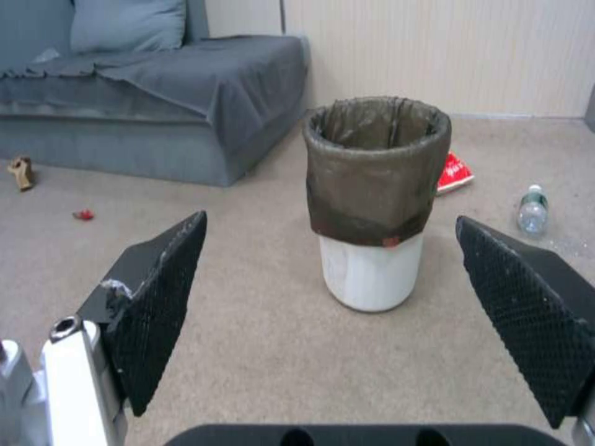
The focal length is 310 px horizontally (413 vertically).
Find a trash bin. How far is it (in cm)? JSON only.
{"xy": [366, 228], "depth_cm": 49.1}
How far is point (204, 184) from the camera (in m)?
1.065
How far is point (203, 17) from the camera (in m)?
1.574
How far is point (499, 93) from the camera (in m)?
1.310
